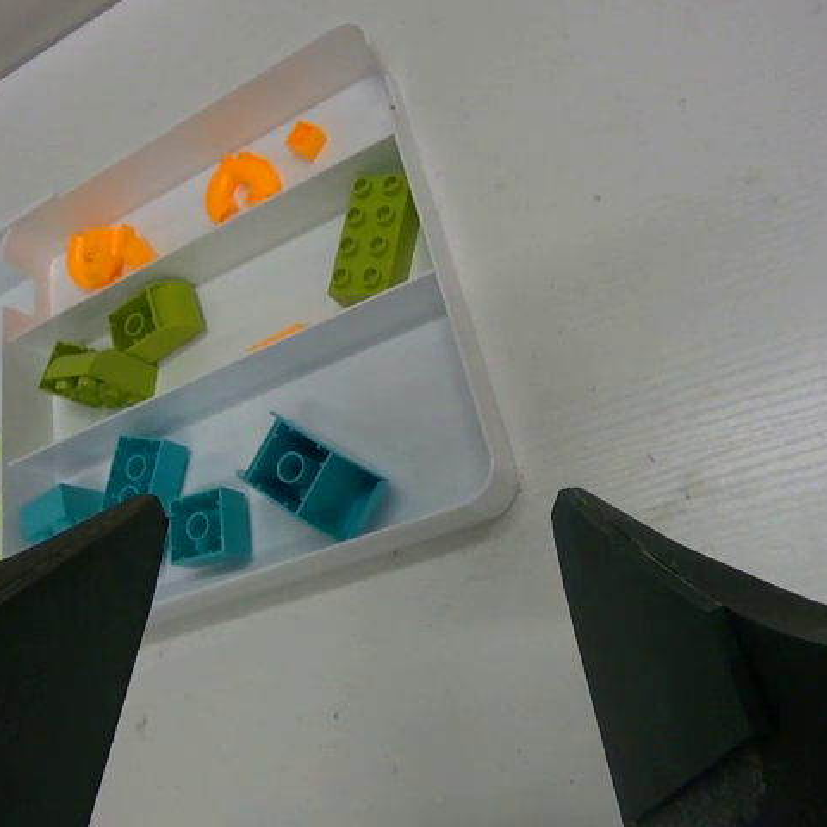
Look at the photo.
The answer for where the white tray @ (412, 397) is vertically in the image relative to the larger lime green bricks @ (374, 233) is down.
Increasing the gripper's distance from the teal bricks @ (312, 478) requires a lateral move to the right.
Compared with the jaws, the white tray @ (412, 397) is further to the right in the image.
Considering only the image's vertical axis, the way the larger lime green bricks @ (374, 233) lies from the teal bricks @ (312, 478) is up.
